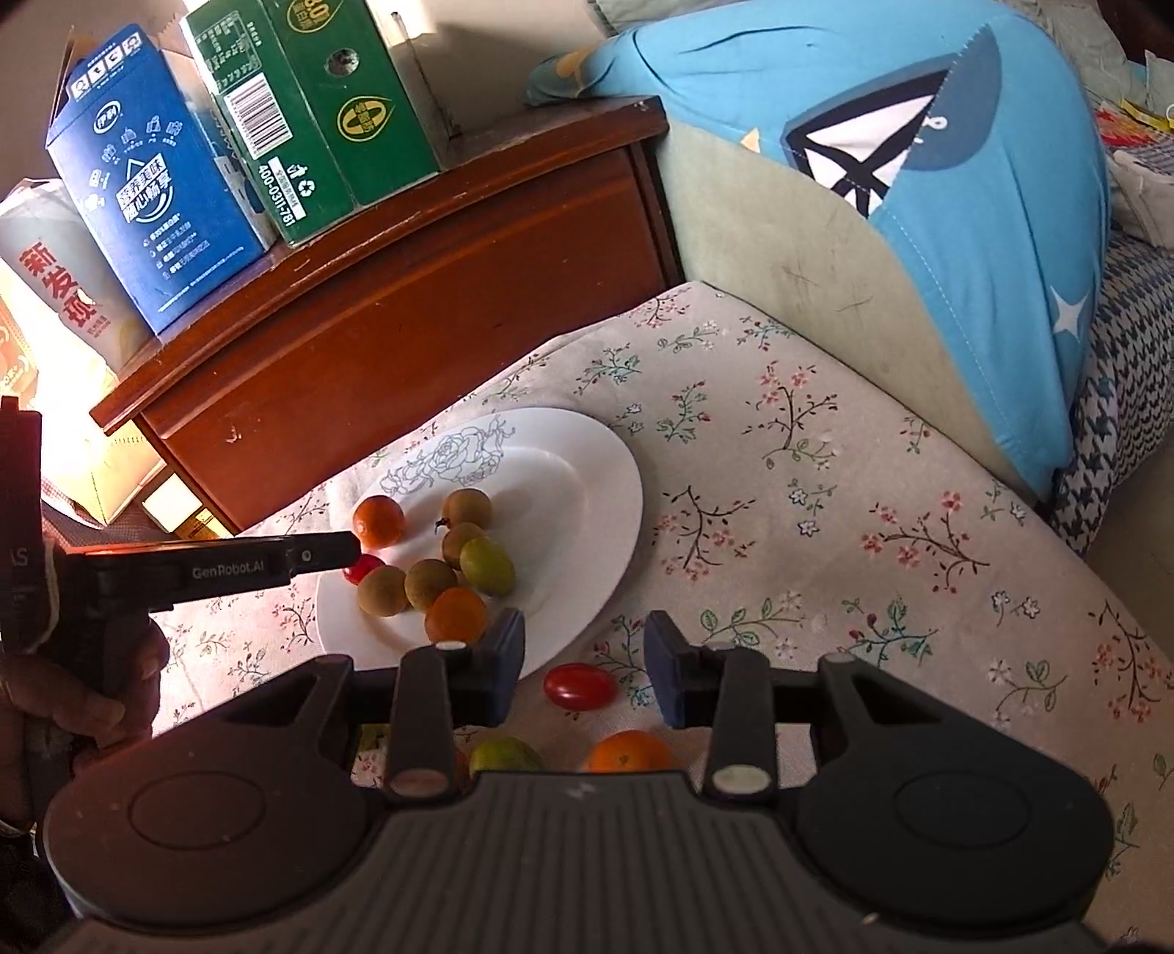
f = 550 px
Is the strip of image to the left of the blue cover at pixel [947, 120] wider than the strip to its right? yes
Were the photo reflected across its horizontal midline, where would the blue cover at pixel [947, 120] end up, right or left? right
